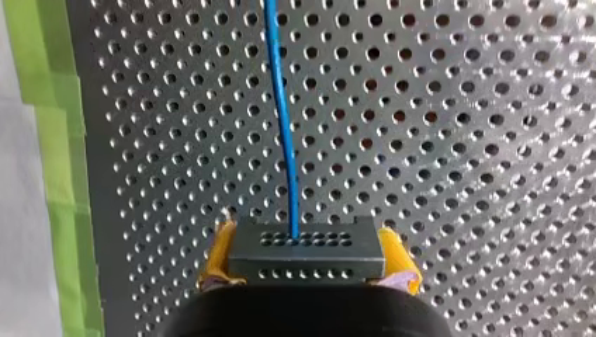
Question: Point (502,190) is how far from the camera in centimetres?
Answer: 28.7 cm

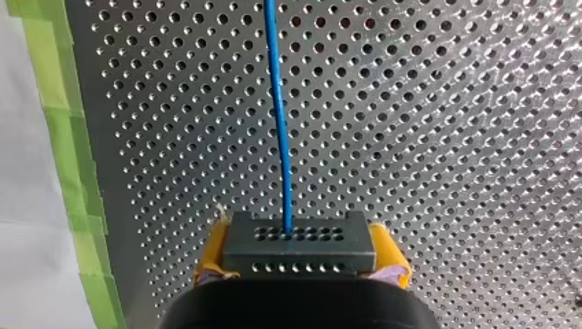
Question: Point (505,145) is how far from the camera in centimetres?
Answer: 38.3 cm

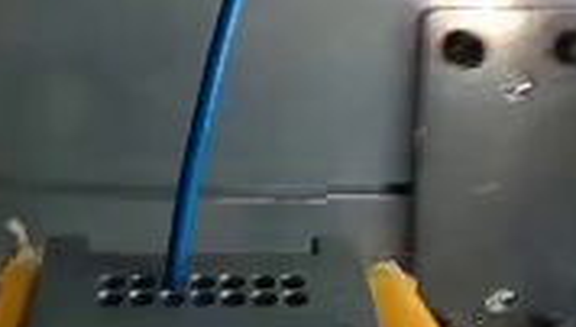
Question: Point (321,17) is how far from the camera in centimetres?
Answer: 25.8 cm

